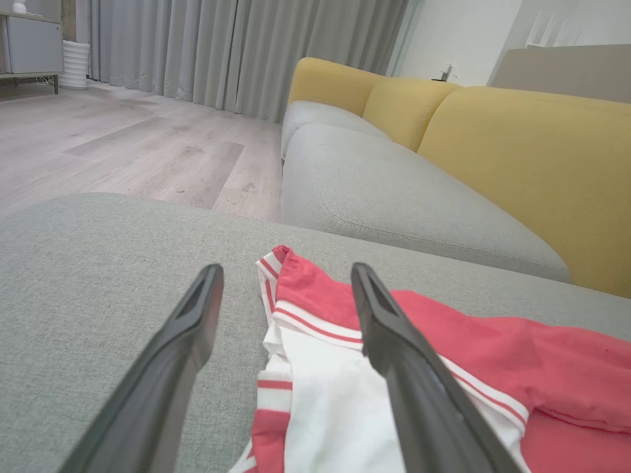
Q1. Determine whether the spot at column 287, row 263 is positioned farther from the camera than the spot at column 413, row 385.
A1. Yes

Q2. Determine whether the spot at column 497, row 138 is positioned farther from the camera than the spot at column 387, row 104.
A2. No

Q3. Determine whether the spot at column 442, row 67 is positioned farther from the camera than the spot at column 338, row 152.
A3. Yes

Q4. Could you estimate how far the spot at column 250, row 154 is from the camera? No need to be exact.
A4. 208 centimetres

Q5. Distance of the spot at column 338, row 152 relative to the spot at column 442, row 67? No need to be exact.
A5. 173 centimetres

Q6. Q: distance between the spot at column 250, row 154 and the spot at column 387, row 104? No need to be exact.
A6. 93 centimetres

